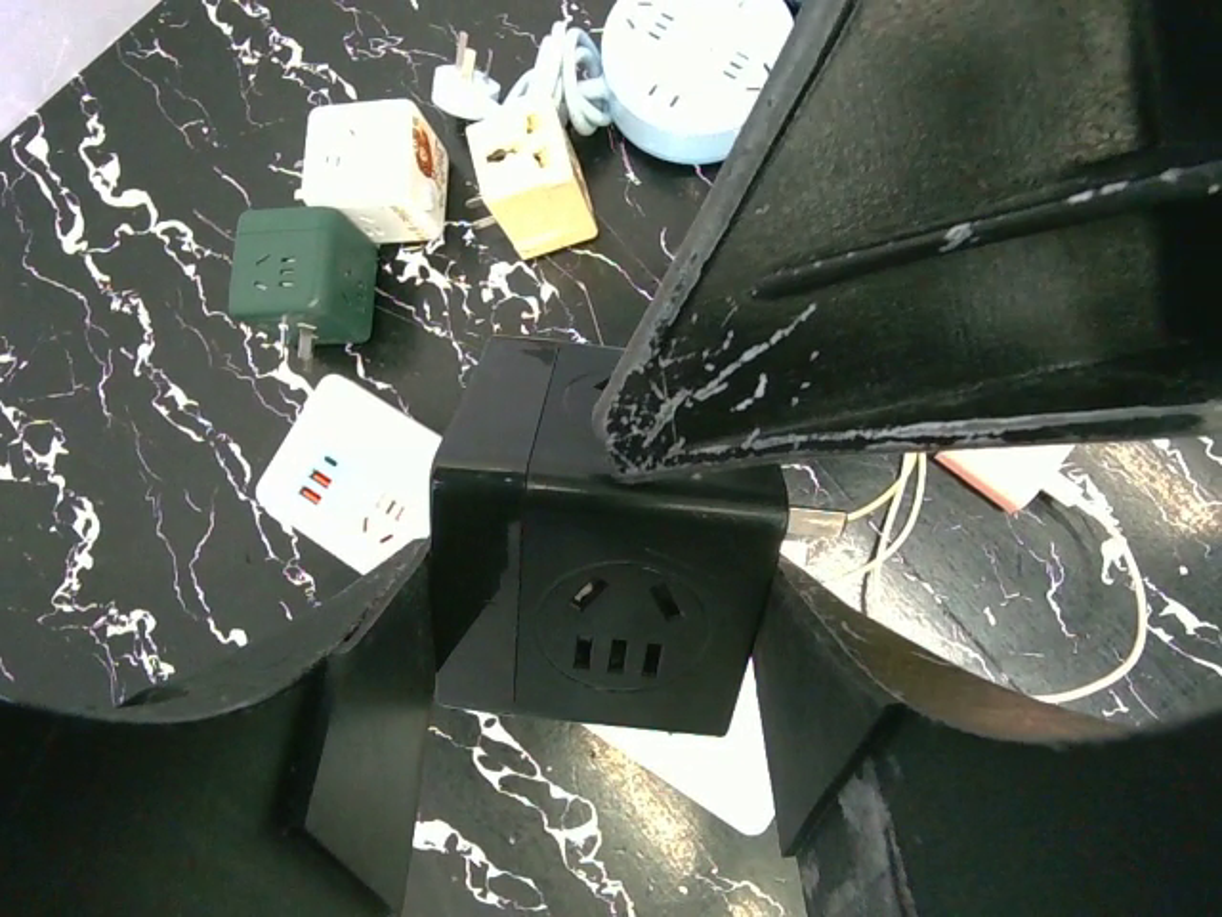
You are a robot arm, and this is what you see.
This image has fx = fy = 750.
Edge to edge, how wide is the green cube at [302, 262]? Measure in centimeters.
Around 7.0 cm across.
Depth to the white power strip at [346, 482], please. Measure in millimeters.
It's roughly 378 mm from the lens.
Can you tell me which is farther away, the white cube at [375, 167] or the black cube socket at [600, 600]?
The white cube is further away.
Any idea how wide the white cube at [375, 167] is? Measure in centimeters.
It measures about 7.6 cm.
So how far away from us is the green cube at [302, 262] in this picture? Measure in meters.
Depth: 0.371 m.
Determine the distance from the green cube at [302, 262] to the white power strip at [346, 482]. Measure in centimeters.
I'd say 11.2 cm.
